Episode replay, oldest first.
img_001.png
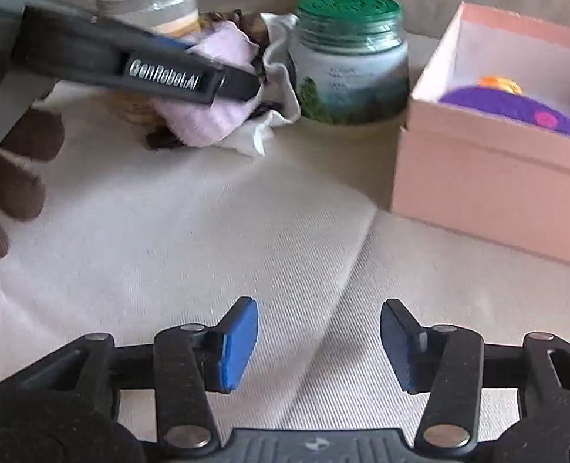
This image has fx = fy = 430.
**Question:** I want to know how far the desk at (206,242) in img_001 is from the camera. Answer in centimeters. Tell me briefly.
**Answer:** Roughly 21.8 centimetres.

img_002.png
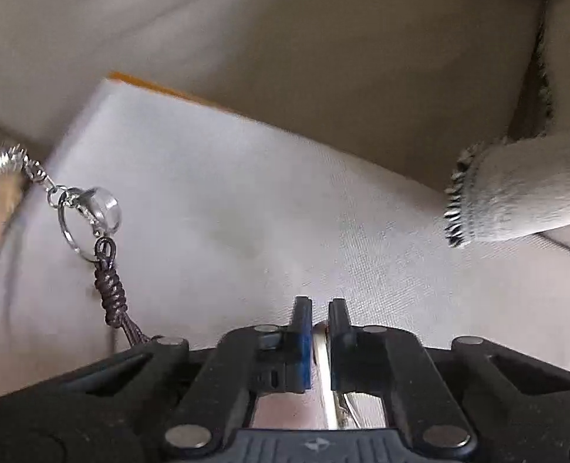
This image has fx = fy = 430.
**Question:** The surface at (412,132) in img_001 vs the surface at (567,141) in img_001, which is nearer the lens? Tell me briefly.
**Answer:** The surface at (567,141) in img_001, it seems.

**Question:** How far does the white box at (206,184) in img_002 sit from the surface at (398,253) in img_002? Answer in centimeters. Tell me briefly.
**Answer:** Around 10.6 centimetres, point to point.

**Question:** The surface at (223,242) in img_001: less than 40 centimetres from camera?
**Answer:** yes

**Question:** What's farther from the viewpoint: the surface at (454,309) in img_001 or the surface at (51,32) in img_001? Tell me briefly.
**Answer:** the surface at (454,309) in img_001

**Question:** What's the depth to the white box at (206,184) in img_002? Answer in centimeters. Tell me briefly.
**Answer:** Depth: 23.1 centimetres.

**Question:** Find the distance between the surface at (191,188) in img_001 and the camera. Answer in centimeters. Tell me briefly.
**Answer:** Close to 24.9 centimetres.

